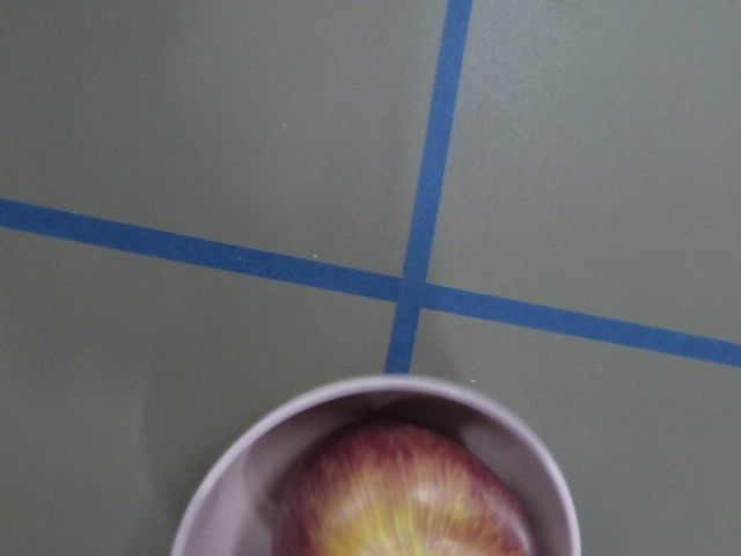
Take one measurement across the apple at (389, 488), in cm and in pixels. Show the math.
Physical span ≈ 7.2 cm
Opposite edges: (286, 488), (506, 488)
Span in the image = 506 - 286 = 220 px
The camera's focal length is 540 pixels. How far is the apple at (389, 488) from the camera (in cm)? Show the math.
Depth = focal length * physical span / span in the image = 540 * 7.2 / 220 = 17.7 cm
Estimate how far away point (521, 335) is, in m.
0.22
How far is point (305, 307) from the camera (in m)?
0.21
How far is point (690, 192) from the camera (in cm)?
23.1
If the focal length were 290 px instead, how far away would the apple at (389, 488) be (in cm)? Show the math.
Depth = focal length * physical span / span in the image = 290 * 7.2 / 220 = 9.5 cm
